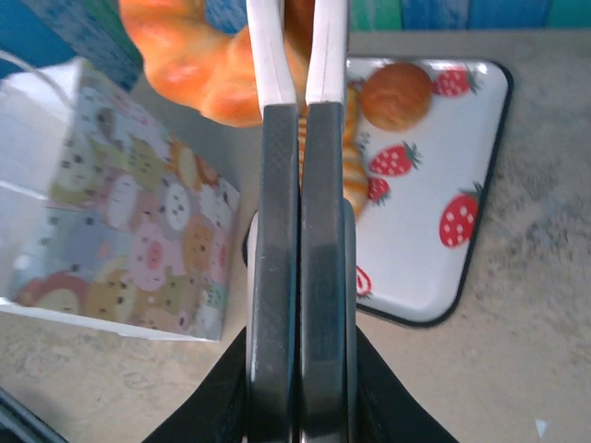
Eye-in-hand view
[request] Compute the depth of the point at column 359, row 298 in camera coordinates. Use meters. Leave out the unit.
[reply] 0.409
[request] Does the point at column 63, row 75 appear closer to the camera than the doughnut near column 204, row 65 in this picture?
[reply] No.
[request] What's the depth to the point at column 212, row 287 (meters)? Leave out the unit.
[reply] 0.438
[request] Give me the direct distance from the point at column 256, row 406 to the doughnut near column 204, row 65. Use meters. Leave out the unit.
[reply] 0.117
